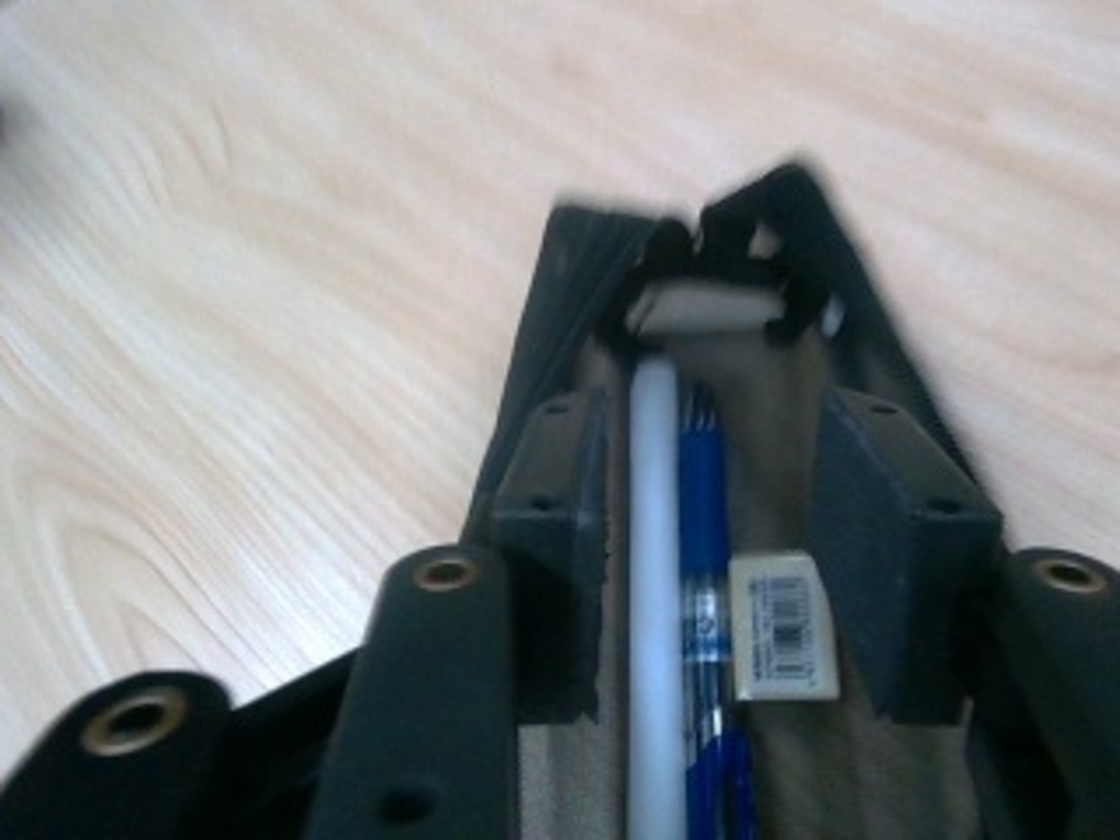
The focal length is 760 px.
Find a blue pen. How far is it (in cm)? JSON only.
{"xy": [701, 579], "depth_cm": 18.7}
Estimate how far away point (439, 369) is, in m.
0.231
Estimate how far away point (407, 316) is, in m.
0.242
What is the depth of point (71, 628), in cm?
21.1
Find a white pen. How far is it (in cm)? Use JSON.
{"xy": [652, 579], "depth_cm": 18.5}
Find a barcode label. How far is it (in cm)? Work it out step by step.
Position in the image: (785, 628)
Edges: (785, 554), (785, 698)
Size in pixels = 698 − 554 = 144 px
Actual size ≈ 3.3 cm
Depth = focal length × actual size / size in pixels = 760 × 3.3 / 144 = 17.4 cm
